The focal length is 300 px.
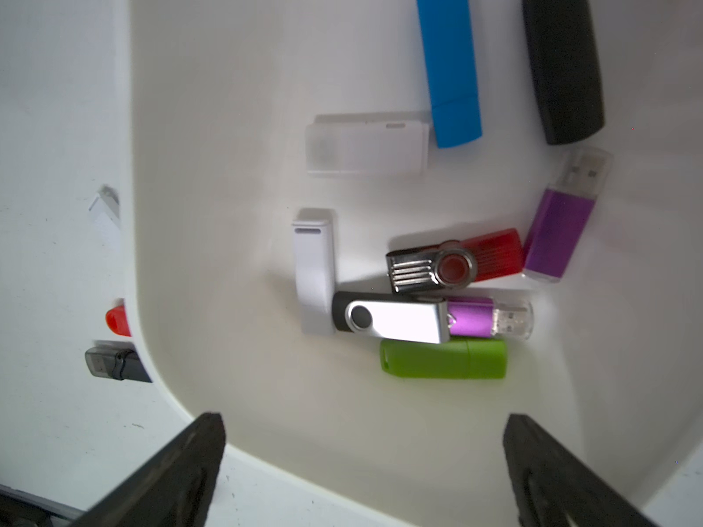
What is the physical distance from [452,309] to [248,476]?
0.608 feet

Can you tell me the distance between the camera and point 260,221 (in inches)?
5.74

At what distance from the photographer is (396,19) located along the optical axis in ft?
0.36

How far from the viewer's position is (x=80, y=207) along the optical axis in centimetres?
16.9

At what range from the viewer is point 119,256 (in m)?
0.17

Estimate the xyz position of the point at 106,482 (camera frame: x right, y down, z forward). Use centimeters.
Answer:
(-20.5, 17.1, 24.9)

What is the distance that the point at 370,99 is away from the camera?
4.72 inches

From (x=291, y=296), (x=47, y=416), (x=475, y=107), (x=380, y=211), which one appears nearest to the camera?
(x=475, y=107)

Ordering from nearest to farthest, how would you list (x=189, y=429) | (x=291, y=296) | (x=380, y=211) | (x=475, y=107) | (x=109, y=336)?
1. (x=189, y=429)
2. (x=475, y=107)
3. (x=380, y=211)
4. (x=291, y=296)
5. (x=109, y=336)

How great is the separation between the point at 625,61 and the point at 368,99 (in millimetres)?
90

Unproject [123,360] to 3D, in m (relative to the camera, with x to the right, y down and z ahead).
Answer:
(-0.148, 0.059, 0.194)

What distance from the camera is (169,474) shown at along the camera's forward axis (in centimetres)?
7.5

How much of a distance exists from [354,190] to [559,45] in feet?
0.28

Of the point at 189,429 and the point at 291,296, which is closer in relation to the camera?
the point at 189,429

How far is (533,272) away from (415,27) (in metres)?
0.10

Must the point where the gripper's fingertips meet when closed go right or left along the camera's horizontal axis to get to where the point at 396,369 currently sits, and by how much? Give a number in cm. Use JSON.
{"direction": "right", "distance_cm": 2.0}

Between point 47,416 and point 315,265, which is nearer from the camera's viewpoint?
point 315,265

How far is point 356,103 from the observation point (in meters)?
0.12

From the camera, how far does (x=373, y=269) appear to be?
14.3 cm

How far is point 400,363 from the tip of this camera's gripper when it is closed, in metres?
0.05

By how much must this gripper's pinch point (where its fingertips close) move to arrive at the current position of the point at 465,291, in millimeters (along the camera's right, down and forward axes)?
(52, -38, 42)

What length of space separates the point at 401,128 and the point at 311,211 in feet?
0.17

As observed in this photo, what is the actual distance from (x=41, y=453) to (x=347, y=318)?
316mm

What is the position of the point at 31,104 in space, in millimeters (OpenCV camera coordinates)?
(-167, -77, 155)

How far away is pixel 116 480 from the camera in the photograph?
245 millimetres

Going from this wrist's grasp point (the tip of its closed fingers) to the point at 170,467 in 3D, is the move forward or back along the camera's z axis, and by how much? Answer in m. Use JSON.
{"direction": "back", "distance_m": 0.019}

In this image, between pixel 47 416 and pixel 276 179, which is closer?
pixel 276 179
